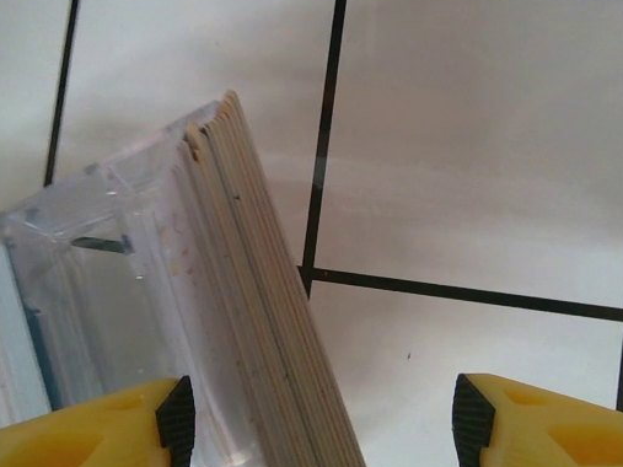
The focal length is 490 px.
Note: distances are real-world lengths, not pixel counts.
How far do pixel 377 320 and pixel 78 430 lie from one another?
0.337 feet

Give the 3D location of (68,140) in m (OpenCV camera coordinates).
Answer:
(-0.089, -0.034, 0.176)

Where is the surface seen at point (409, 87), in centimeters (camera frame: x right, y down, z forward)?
(3.2, -4.8, 15.8)

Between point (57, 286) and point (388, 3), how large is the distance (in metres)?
0.151

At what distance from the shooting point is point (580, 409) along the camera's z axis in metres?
0.073

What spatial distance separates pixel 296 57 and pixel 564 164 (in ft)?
0.307

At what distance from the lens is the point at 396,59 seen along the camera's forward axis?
15.9 cm

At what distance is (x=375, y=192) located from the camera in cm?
15.9

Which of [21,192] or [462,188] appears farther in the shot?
[21,192]

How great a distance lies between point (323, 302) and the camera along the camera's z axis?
0.160 meters

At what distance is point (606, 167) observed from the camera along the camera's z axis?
0.148 metres

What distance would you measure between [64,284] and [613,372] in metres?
0.182

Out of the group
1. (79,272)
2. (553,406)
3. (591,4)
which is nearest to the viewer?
(553,406)

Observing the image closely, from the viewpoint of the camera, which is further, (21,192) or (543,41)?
(21,192)

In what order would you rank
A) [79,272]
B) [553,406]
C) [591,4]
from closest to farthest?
[553,406]
[591,4]
[79,272]

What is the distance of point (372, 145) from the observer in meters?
0.159

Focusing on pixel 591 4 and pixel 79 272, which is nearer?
pixel 591 4

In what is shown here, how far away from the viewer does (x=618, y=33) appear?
149 millimetres

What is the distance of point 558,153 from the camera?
0.493 ft

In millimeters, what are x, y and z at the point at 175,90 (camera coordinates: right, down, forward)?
(-48, -51, 171)

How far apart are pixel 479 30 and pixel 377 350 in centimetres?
10.9

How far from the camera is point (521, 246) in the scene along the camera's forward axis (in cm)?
15.1

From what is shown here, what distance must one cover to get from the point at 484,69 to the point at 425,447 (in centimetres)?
12.2
